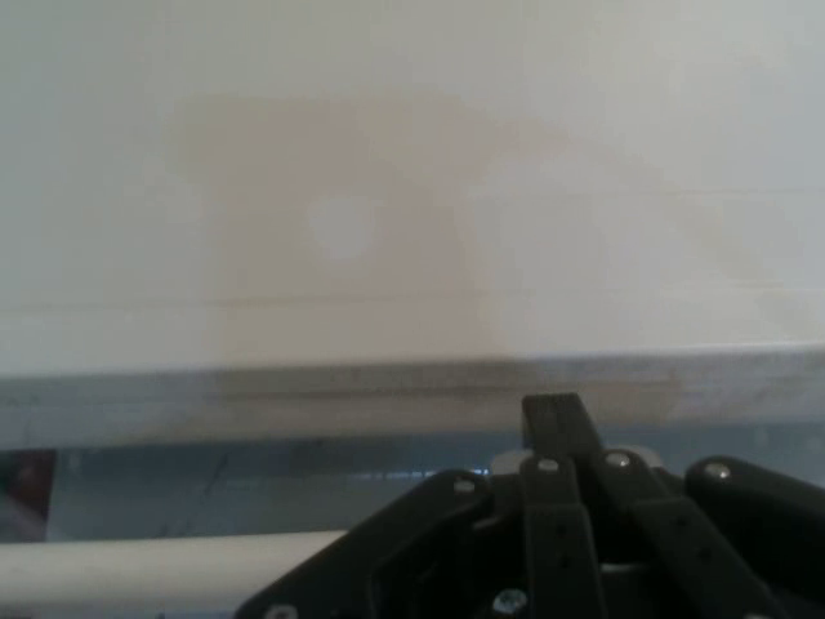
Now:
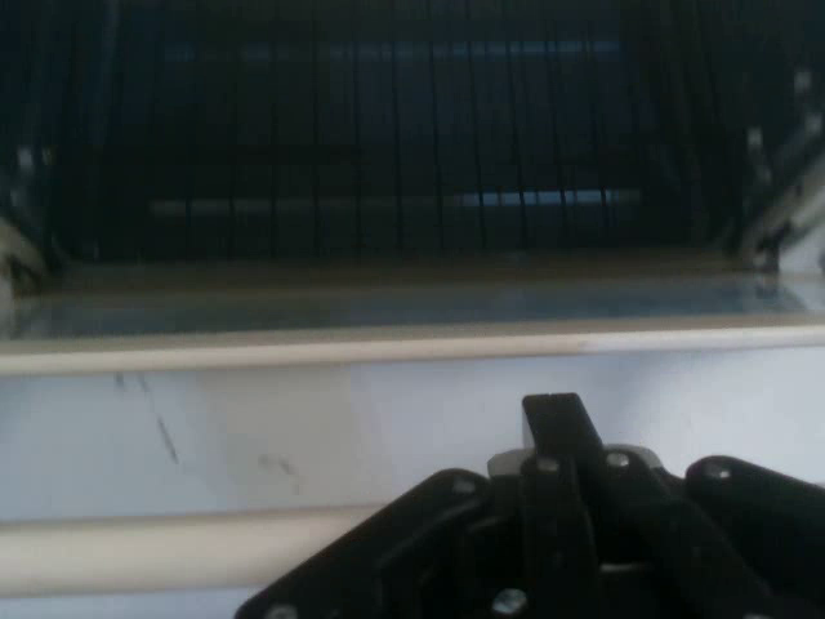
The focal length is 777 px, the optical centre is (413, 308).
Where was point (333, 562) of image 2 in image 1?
on the gripper
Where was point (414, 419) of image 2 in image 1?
out of view
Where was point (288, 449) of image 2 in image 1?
out of view
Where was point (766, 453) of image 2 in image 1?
out of view
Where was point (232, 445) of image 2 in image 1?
out of view
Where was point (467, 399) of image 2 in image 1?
out of view
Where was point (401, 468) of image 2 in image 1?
out of view
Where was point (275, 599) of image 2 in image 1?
on the gripper
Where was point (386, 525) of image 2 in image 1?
on the gripper
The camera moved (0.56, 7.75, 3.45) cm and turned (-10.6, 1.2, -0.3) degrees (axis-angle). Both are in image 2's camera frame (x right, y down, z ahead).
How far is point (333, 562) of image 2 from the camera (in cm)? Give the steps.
Match in image 1: it moves with the camera, so can't triangulate
Estimated depth: about 11.2 cm
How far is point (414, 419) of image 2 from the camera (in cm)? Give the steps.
Match in image 1: out of view, so can't triangulate
Estimated depth: about 44.3 cm
